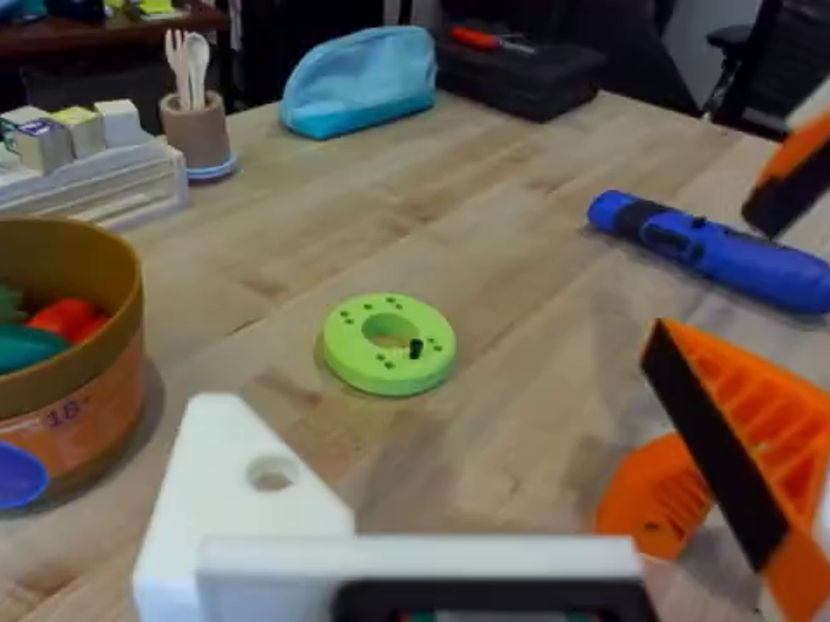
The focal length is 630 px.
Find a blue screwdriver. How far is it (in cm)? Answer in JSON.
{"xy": [728, 254], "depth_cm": 50.3}
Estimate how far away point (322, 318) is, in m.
0.458
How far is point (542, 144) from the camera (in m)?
0.742
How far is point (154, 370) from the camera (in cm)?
40.4
